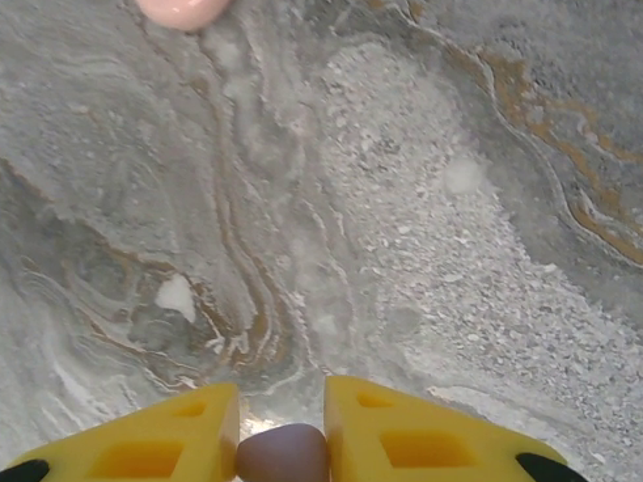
**Next target the loose earbud seen at (x=286, y=464): what gripper-frame move gets the fingertips there (m)? No need to be exact.**
Right: 0.00m; down: 0.01m; back: 0.01m.

